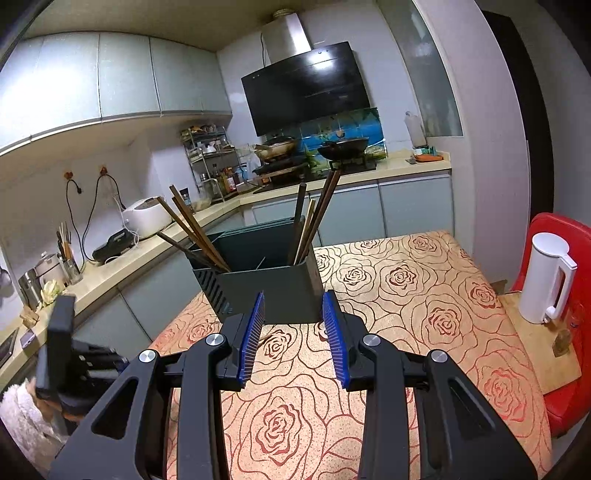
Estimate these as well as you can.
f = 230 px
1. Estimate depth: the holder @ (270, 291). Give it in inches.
Roughly 13.8 inches.
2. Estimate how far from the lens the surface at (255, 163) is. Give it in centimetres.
Roughly 173.4 centimetres.
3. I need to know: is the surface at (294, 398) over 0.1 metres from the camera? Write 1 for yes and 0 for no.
1
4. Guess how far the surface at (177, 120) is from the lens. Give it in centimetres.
Roughly 121.6 centimetres.
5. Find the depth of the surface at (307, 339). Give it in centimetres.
Roughly 32.7 centimetres.
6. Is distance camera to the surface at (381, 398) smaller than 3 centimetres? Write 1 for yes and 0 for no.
0
